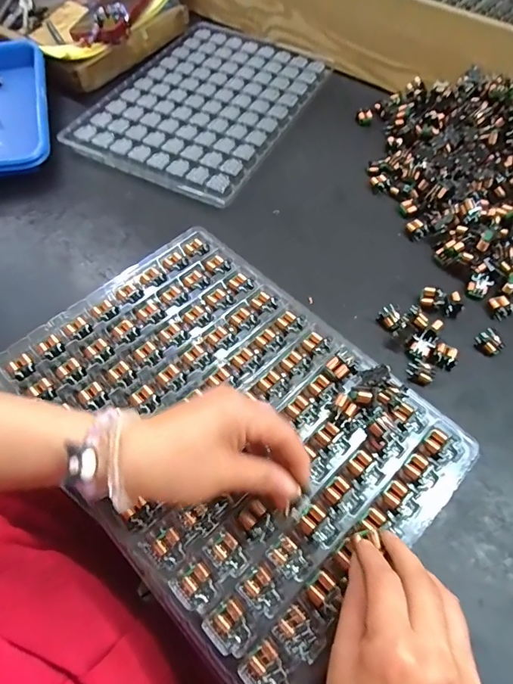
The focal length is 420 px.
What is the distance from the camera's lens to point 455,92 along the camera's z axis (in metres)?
0.527

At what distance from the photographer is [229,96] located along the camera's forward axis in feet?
1.919

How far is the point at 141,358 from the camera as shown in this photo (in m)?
0.359

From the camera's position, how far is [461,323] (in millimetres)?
419

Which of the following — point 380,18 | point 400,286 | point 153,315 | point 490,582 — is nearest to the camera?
point 490,582

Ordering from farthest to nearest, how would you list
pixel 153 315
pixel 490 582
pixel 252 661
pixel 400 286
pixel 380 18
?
pixel 380 18 > pixel 400 286 > pixel 153 315 > pixel 490 582 > pixel 252 661

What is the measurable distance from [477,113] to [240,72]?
33.3cm

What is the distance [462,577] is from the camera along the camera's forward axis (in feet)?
0.999

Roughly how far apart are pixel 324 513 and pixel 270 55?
2.138 feet

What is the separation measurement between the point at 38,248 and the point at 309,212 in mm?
308

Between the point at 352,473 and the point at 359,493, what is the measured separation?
1.6 centimetres

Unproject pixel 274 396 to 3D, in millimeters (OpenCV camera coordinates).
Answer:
(15, 45, 346)

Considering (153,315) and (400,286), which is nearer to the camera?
(153,315)

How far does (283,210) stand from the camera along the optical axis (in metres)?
0.495

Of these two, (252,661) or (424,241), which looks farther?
(424,241)

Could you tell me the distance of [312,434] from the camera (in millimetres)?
333

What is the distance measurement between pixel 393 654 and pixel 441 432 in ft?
0.585

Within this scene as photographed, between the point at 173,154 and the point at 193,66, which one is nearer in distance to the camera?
the point at 173,154

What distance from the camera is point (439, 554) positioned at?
31.1 cm

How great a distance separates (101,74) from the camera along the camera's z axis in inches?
24.01

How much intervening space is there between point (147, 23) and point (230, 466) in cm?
70.1

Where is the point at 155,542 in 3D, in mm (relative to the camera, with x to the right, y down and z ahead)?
(-72, 142, 298)

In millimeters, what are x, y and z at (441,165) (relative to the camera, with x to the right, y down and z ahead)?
(219, -209, 495)
